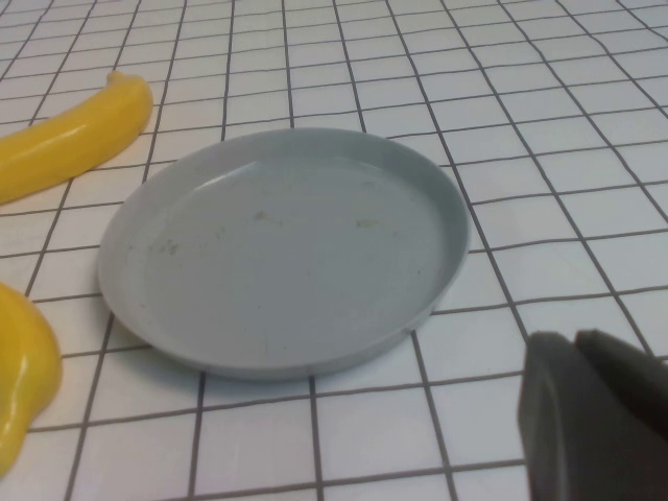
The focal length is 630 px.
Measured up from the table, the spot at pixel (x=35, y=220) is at 0.0 cm.
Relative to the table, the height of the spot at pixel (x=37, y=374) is 1.9 cm.
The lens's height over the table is 22.1 cm.
